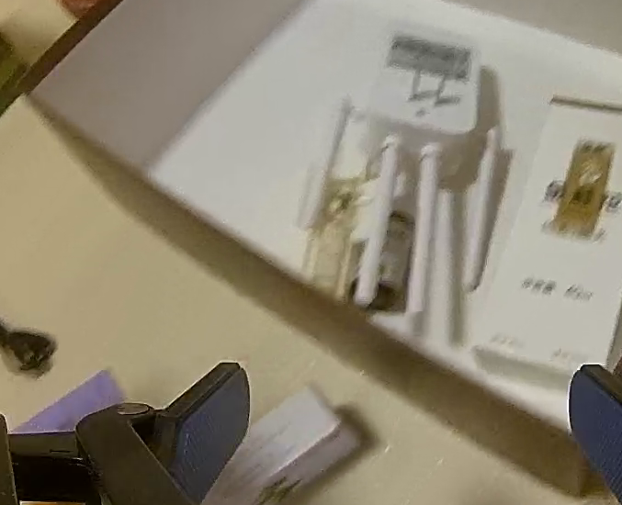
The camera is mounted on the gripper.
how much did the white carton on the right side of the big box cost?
can't tell from the photo
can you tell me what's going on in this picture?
a gripper hovers over a pale tabletop with an open white box holding a white device with antennas, a small bottle and a white carton, while a few other items lie outside it.
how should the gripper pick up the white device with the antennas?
grip its body gently, not the antennas
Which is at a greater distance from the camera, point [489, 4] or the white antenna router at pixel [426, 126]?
point [489, 4]
